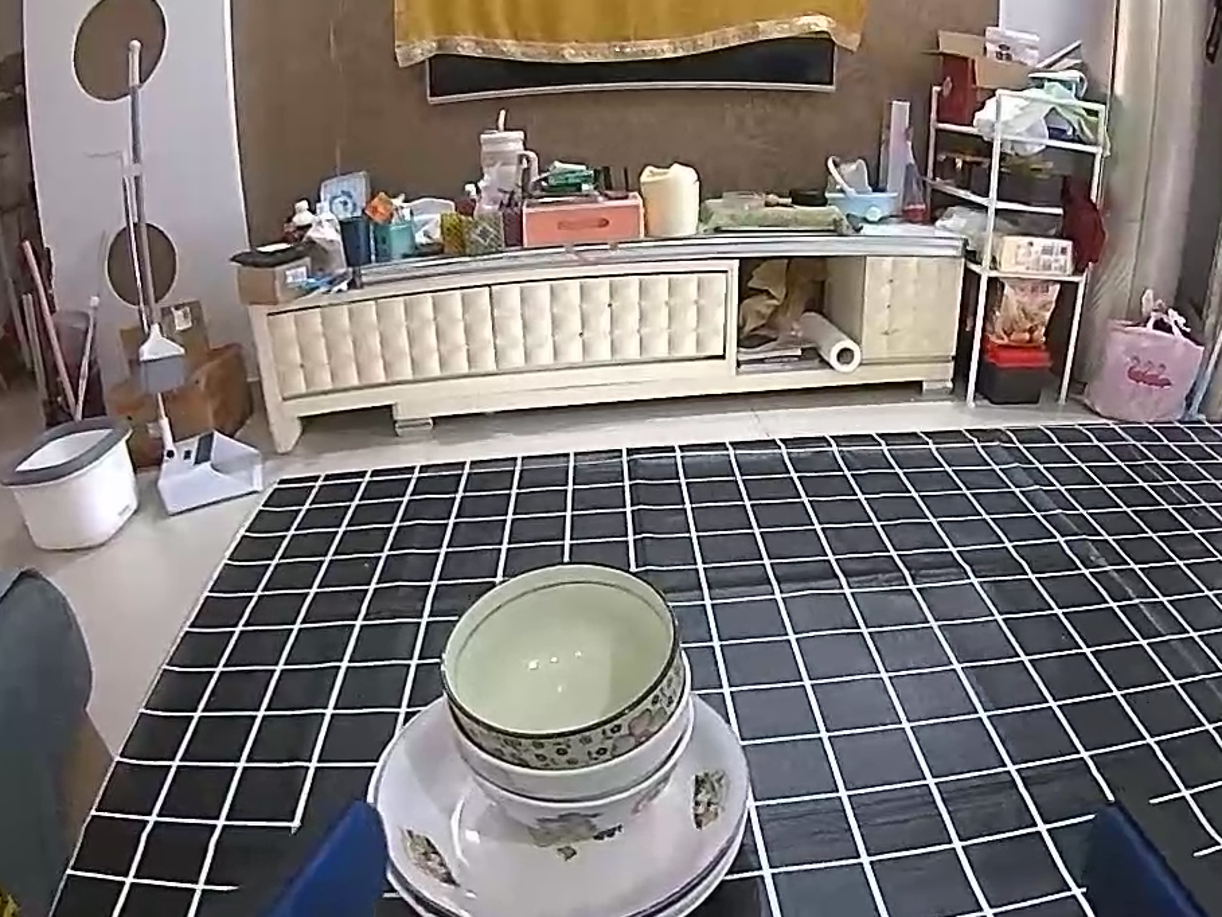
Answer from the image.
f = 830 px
Euclidean distance the white plate seen at 460,858 to the white bowl seen at 565,670	108 mm
the white bowl seen at 565,670 grip opening	100 mm
the white plate seen at 460,858 depth value	356 mm
